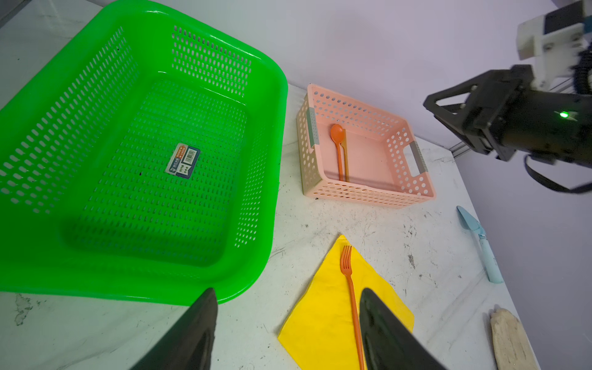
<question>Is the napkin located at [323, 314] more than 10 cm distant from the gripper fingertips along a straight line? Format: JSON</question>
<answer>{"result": true}</answer>
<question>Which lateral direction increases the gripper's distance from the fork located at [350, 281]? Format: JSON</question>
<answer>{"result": "left"}</answer>
